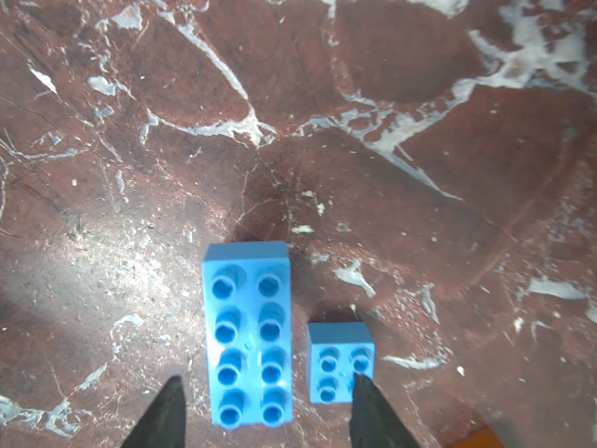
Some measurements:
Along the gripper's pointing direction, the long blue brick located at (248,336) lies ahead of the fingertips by 0.029m.
